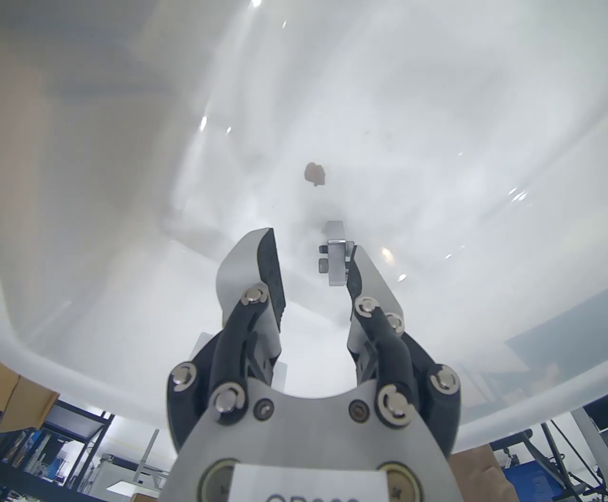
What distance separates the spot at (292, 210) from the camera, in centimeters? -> 14.7cm.
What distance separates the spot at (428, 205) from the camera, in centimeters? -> 14.0cm.
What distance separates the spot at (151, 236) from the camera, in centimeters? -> 15.7cm.
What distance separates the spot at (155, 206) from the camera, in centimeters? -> 14.6cm.
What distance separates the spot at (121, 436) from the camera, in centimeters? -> 242.6cm.
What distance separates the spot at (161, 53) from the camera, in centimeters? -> 10.1cm.
